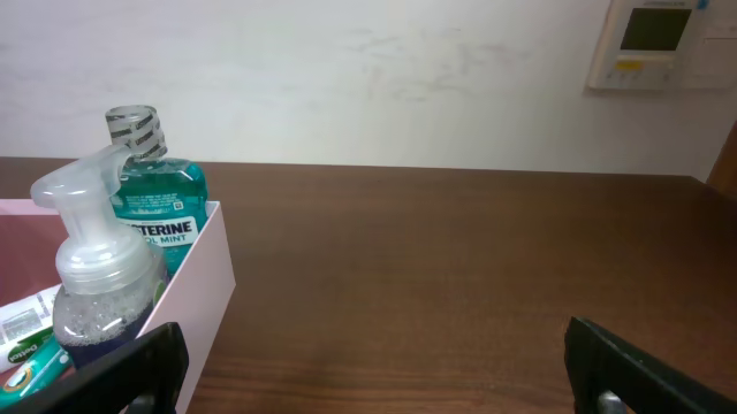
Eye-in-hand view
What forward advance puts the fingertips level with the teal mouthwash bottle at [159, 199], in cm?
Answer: Roughly 18.3cm.
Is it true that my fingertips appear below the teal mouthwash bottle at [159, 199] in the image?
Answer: Yes.
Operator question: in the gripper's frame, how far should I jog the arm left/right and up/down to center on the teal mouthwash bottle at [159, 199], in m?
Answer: Left by 0.156m, then down by 0.041m.
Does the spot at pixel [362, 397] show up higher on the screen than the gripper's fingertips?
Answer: No.
